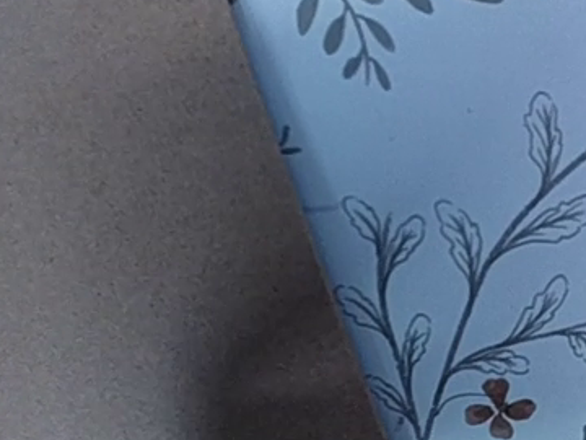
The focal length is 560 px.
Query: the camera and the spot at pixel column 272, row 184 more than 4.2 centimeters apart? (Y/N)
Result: Y
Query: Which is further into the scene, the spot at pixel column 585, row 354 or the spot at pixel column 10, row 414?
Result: The spot at pixel column 10, row 414
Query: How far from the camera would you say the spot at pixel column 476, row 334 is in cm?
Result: 9.4 centimeters
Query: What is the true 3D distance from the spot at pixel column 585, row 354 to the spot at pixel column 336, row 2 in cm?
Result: 8.0 centimeters
